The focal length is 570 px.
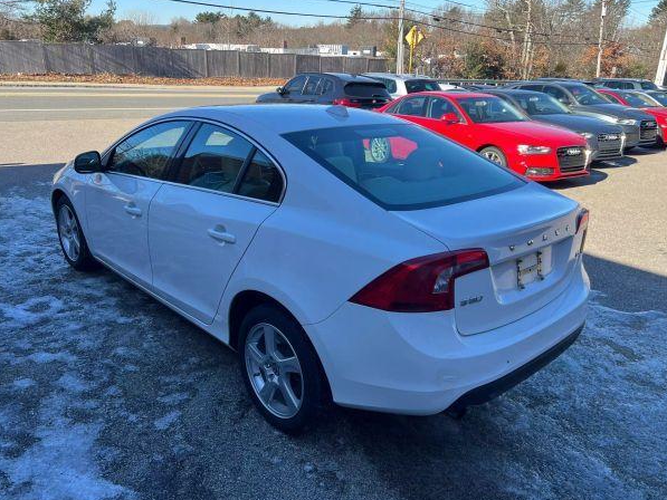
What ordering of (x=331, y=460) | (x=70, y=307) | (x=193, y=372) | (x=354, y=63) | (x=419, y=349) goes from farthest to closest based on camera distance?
(x=354, y=63)
(x=70, y=307)
(x=193, y=372)
(x=331, y=460)
(x=419, y=349)

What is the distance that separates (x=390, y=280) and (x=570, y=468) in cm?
138

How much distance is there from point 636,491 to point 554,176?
7087 mm

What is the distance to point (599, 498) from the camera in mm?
2526

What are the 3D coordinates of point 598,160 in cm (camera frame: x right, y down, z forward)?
(513, -174, 1101)

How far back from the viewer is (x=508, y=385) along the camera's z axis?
2481mm

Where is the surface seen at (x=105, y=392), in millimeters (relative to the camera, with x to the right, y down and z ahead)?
(-1307, 817, 3256)

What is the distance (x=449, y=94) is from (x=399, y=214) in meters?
8.39

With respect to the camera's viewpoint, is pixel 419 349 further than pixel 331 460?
No

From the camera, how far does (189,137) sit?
141 inches

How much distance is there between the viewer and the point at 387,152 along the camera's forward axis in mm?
3237

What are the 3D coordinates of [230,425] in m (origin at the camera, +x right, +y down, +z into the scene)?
(-0.54, 0.93, 3.01)

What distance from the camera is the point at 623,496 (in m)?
2.54

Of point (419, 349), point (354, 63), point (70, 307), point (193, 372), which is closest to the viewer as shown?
point (419, 349)

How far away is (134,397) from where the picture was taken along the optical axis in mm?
3216

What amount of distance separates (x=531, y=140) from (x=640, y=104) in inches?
359

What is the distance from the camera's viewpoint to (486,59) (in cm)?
3996

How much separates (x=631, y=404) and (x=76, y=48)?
40.0 metres

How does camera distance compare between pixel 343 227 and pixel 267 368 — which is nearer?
pixel 343 227

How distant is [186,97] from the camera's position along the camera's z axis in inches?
1013

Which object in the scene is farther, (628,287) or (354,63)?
(354,63)

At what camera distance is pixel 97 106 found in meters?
20.6

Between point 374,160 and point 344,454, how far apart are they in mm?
1549
